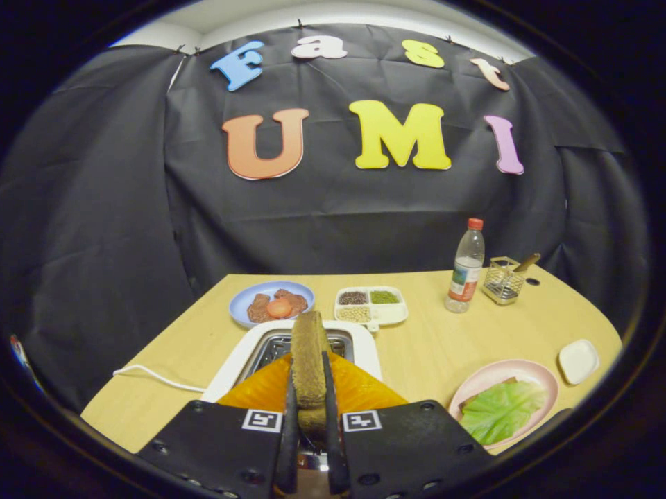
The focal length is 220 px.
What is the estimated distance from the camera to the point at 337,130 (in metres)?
0.674

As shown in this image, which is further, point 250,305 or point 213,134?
point 213,134

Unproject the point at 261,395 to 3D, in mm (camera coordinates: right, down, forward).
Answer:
(-32, 79, 79)

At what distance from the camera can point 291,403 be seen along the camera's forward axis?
0.244 ft

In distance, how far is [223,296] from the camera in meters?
0.571

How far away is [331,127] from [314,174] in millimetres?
216

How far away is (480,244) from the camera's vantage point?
15.48 inches

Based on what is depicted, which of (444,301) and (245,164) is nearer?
(444,301)

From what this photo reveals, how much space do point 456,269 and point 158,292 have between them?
36.05 inches

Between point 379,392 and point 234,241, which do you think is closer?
point 379,392

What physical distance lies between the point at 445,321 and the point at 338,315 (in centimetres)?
23.6

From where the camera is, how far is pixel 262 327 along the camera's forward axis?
0.666ft

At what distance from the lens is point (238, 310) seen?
1.583 feet

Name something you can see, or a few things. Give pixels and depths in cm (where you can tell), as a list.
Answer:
- leafy greens (501, 410)
- small white dish (577, 361)
- desk (424, 346): 34.5 cm
- pink plate (480, 380): 21.6 cm
- bottle (466, 267): 40.7 cm
- wire holder (504, 281)

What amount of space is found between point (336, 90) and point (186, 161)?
638 millimetres

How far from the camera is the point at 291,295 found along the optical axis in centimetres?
54.1

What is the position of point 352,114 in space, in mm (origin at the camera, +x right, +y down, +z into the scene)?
(79, -551, 655)

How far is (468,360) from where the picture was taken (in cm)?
28.3
